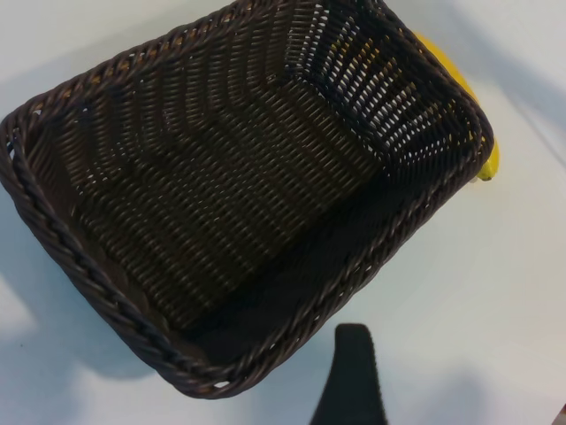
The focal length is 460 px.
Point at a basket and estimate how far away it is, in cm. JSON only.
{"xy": [53, 226], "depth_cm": 17.1}
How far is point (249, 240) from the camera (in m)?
0.245
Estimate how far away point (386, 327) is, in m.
0.259
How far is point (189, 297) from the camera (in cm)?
22.6
